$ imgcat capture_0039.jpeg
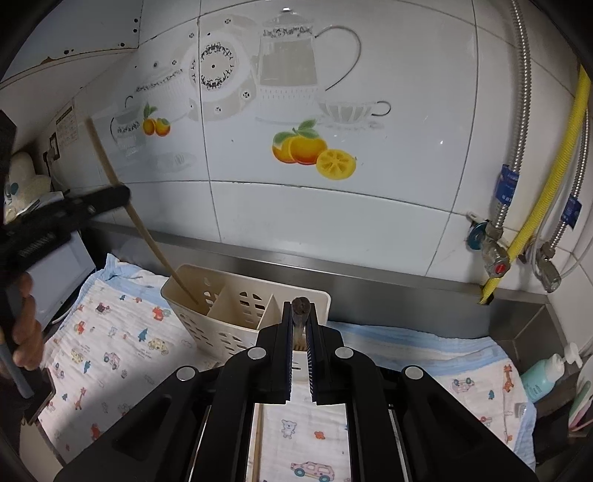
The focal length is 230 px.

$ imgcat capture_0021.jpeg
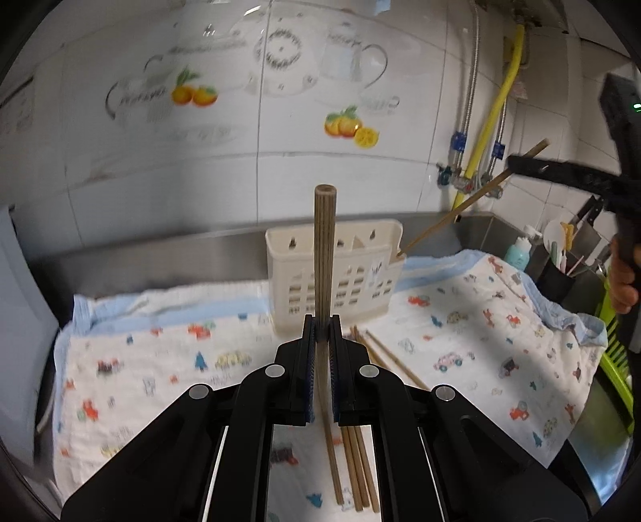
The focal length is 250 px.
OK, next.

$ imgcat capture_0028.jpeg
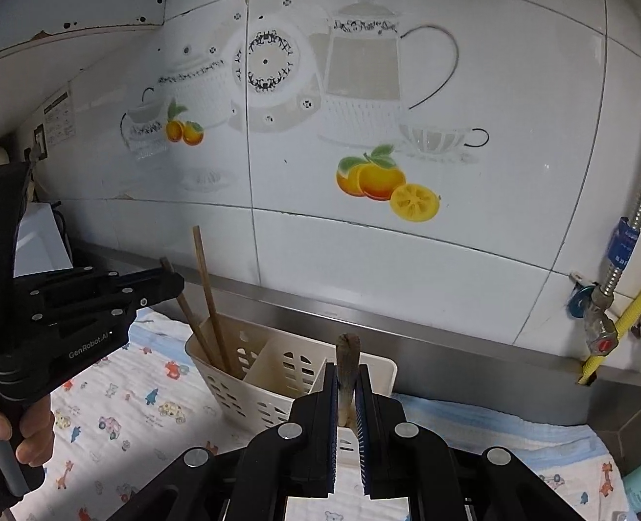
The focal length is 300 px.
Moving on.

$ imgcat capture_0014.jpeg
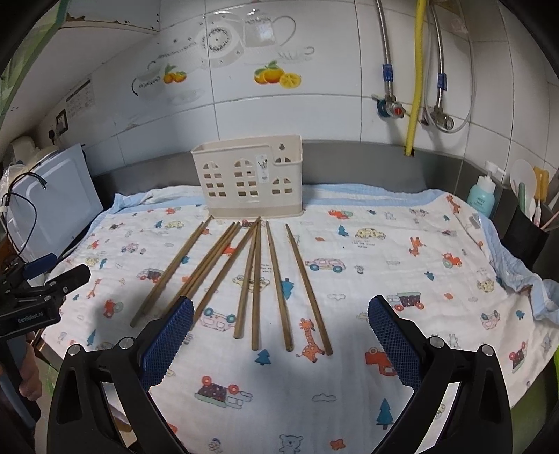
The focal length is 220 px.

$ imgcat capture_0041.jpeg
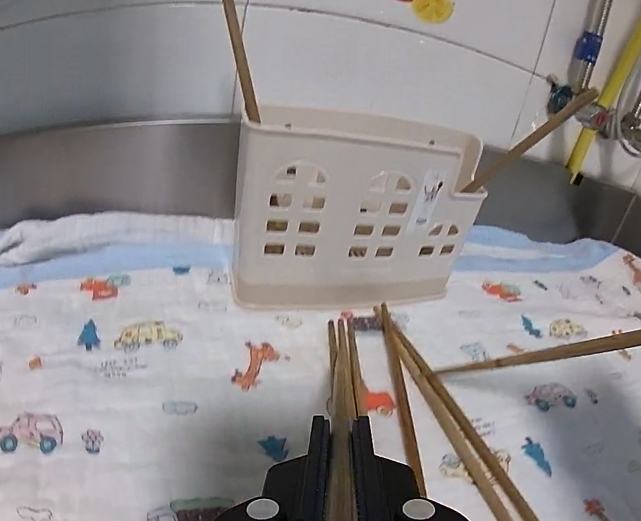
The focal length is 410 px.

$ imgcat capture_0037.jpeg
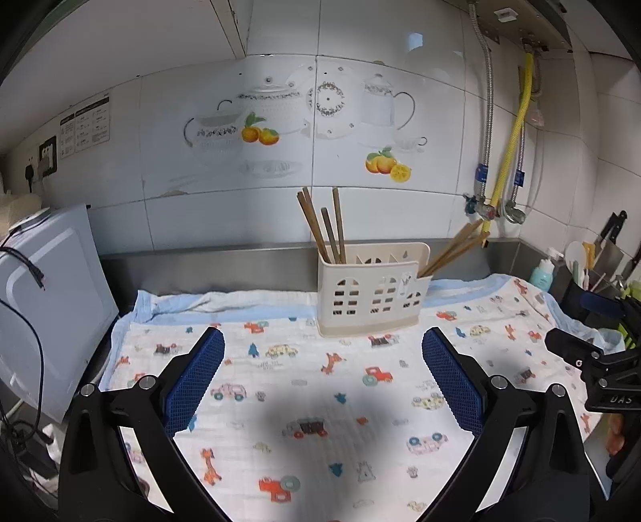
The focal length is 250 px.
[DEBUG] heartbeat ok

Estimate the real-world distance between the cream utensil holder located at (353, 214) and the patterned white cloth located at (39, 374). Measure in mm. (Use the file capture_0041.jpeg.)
244 mm
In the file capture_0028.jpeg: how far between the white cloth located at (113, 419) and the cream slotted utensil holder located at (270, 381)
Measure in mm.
264 mm
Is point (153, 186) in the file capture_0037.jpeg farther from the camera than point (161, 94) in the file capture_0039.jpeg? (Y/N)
Y
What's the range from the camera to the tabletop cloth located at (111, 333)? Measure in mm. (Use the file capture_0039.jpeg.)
320 mm
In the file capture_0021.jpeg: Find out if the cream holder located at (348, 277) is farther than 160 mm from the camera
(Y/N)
Y
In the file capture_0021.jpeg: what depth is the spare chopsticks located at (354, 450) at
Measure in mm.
210 mm
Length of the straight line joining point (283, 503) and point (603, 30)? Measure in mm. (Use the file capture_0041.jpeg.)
551 mm
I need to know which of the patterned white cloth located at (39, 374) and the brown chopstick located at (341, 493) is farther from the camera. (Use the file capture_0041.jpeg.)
the patterned white cloth
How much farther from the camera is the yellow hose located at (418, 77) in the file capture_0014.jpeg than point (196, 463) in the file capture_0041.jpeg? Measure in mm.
92 mm
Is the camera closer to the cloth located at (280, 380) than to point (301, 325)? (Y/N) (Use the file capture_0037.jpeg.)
Y
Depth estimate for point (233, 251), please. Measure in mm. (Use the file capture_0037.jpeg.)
434 mm
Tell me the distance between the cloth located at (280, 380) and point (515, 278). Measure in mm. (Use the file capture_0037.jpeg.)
625 mm
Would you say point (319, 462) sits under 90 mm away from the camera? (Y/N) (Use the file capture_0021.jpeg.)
N
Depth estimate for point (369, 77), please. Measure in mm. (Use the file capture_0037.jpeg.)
357 mm
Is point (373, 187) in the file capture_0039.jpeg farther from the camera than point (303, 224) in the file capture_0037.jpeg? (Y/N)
N
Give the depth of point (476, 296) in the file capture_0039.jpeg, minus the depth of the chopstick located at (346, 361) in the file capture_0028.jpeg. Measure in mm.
156 mm
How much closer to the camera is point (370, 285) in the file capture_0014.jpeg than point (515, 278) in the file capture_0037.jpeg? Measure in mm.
252 mm
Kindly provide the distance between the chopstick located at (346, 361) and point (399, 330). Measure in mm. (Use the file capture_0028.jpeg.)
229 mm
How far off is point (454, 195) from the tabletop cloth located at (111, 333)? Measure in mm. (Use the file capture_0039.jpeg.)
613 mm
